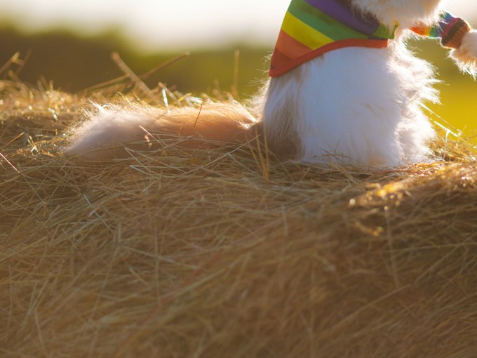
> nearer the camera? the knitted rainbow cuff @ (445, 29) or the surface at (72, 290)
The surface at (72, 290) is nearer.
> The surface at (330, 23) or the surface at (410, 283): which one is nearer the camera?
The surface at (410, 283) is closest.
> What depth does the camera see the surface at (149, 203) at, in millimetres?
Looks like 1118 millimetres.
